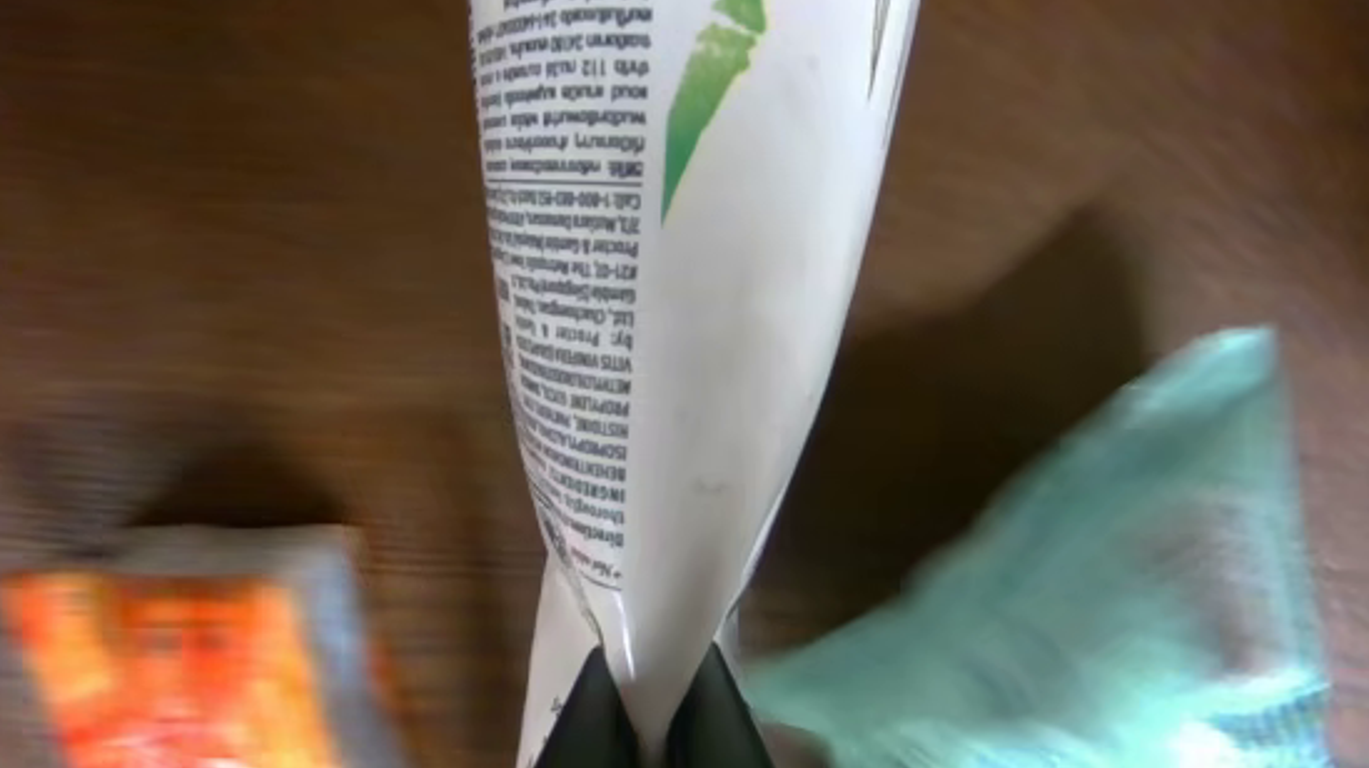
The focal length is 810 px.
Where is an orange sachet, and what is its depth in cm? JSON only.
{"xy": [200, 684], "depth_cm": 12.2}
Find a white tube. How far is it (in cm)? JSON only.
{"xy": [686, 250], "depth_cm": 7.2}
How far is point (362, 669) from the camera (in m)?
0.14
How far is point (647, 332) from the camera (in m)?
0.07
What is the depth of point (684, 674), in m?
0.08
